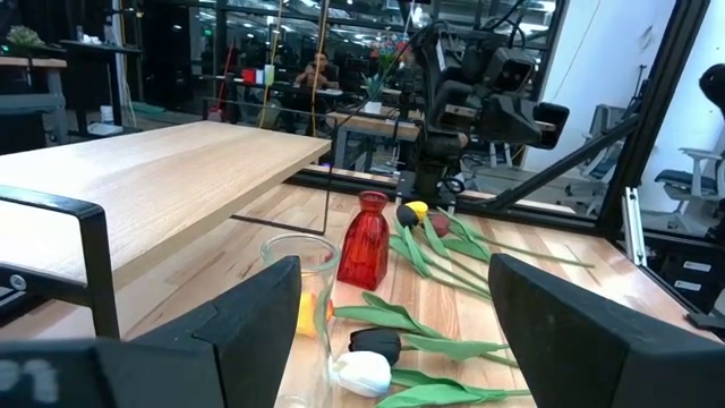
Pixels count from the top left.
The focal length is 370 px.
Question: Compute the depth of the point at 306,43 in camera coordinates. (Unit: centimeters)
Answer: Approximately 408.8 centimeters.

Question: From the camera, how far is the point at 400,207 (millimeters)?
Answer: The point at 400,207 sits about 650 millimeters away.

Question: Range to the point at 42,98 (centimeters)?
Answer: 279.0 centimeters.

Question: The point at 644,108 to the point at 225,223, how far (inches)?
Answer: Looks like 29.5 inches.

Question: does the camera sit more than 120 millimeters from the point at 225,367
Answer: no

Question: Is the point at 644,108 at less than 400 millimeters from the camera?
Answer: no

